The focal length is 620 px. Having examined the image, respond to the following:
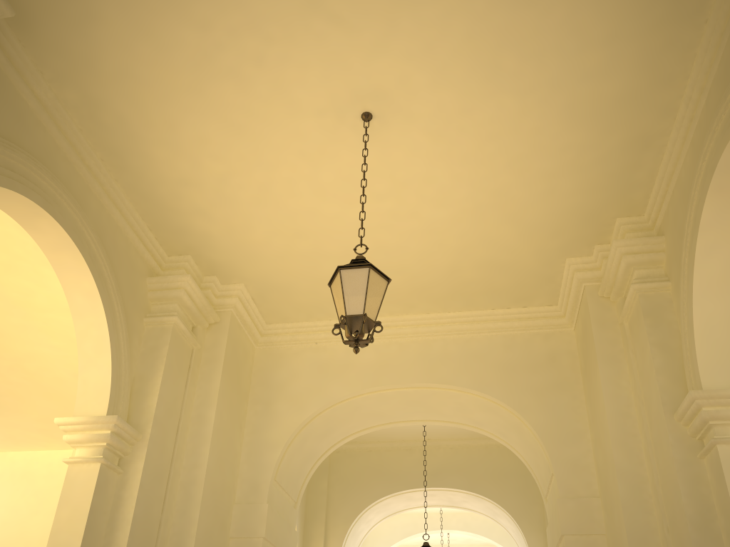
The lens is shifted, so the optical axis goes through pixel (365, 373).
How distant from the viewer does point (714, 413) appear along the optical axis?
5.31 meters

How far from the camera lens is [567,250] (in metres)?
7.37

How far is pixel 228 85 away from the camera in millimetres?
5548

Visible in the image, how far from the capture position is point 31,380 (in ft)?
36.4

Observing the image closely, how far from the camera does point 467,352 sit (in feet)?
27.9

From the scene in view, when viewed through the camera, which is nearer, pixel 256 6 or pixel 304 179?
pixel 256 6

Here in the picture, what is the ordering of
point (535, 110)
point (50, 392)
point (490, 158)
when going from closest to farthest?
1. point (535, 110)
2. point (490, 158)
3. point (50, 392)

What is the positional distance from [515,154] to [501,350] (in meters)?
2.96

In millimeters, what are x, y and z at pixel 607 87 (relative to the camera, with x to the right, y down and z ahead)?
(2120, -2492, 5453)

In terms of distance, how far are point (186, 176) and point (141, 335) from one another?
1.91 metres

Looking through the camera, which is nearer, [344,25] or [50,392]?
[344,25]

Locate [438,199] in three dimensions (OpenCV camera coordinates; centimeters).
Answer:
(79, -187, 670)

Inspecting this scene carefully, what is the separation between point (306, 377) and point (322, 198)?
280cm

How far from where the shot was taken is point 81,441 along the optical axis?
6254mm

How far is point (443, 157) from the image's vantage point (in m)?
6.19

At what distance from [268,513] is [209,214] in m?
3.70

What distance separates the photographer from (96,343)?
648 cm

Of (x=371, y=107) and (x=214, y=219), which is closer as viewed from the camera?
(x=371, y=107)

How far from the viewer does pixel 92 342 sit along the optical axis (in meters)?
6.48

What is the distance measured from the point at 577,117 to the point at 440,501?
890cm

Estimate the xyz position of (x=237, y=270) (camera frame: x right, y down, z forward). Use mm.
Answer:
(-1613, -1303, 7913)

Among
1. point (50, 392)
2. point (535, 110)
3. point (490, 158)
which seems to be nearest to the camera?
point (535, 110)

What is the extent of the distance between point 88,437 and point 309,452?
349 centimetres
